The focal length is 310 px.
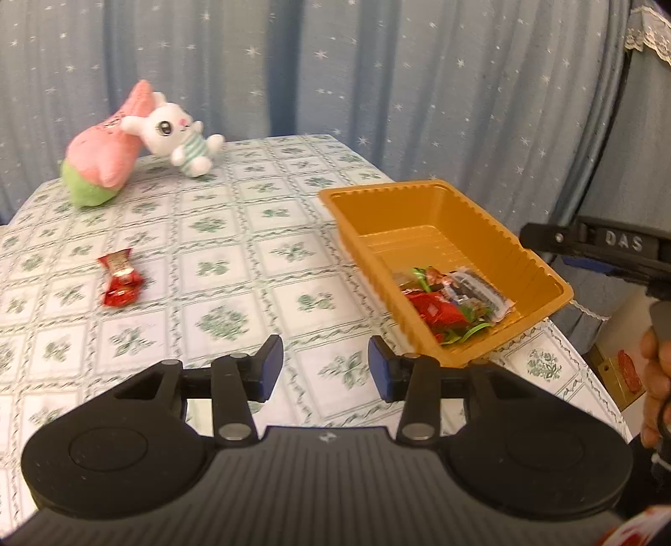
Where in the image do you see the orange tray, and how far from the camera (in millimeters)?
(541, 276), 315 millimeters

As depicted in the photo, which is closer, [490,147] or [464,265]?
[464,265]

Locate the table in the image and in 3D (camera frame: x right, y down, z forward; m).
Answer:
(235, 269), at (-0.111, 0.004, 0.369)

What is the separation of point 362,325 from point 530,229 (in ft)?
0.622

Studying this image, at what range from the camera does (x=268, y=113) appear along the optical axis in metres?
0.714

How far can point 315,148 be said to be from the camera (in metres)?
0.702

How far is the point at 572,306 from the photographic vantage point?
3.140 ft

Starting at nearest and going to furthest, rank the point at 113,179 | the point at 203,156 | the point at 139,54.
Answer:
the point at 113,179 < the point at 203,156 < the point at 139,54

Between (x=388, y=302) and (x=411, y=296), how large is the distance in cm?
2.5

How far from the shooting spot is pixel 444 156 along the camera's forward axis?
883 mm

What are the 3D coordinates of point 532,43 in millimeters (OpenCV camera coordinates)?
(690, -746, 675)

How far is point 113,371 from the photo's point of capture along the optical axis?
24.3 centimetres

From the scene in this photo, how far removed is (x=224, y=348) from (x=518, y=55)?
3.740 feet

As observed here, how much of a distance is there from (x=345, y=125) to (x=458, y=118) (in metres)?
0.337

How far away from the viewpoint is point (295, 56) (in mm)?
701

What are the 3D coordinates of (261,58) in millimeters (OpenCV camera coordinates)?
(-154, -483, 606)

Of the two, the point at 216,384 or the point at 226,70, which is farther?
the point at 226,70

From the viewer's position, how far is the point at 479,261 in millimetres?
402

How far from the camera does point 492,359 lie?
0.958 ft
